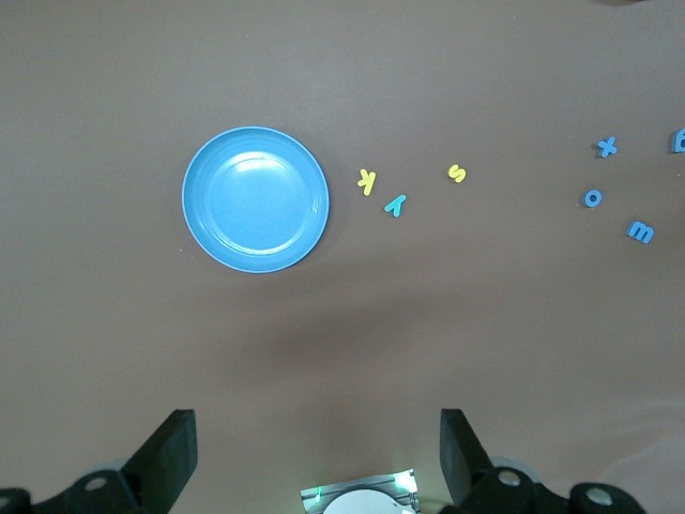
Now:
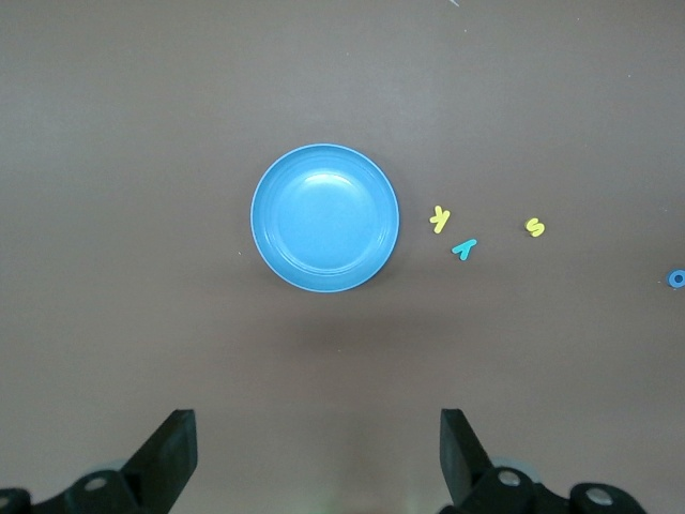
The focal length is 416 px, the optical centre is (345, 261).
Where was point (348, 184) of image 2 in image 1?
[273, 164]
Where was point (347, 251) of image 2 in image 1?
[285, 228]
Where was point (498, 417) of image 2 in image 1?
[458, 359]
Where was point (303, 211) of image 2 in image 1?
[234, 197]
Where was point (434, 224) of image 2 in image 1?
[362, 187]
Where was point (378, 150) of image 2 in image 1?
[295, 125]
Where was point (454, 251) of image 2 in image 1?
[386, 209]
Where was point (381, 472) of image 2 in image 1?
[361, 434]
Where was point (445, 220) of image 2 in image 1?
[372, 181]
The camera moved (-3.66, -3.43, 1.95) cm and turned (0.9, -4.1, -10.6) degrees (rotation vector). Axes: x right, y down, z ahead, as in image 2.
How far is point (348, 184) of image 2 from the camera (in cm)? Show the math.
In image 1: (273, 164)
Lens distortion: small
With the camera's turn undone = (273, 164) rotated by (-0.9, 4.1, 10.6) degrees = (322, 163)
Shift in x = 322 - 348 = -26 px
Pixels from centre = 322 - 345 = -23 px
Depth = (focal length × move right - pixels from centre × move ahead) / shift = (416 × (-3.66) - (-23) × 1.95) / (-26) = (-1522.56 - (-44.85)) / (-26) = -1477.71 / (-26) = 56.8 cm
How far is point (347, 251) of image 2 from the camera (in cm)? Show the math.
In image 1: (285, 228)
Lens distortion: small
With the camera's turn undone = (285, 228) rotated by (-0.9, 4.1, 10.6) degrees = (321, 227)
Shift in x = 321 - 347 = -26 px
Pixels from centre = 321 - 345 = -24 px
Depth = (focal length × move right - pixels from centre × move ahead) / shift = (416 × (-3.66) - (-24) × 1.95) / (-26) = (-1522.56 - (-46.8)) / (-26) = -1475.76 / (-26) = 56.8 cm
